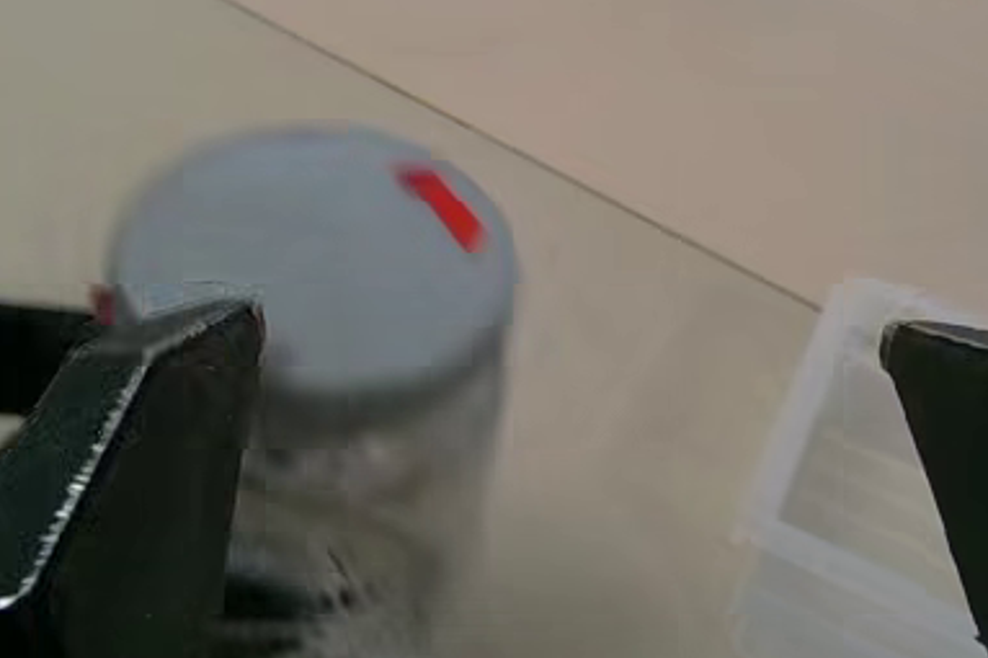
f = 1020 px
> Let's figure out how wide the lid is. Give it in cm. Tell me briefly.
That'd be about 4.8 cm.
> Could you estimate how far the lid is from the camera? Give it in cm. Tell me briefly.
12.5 cm.
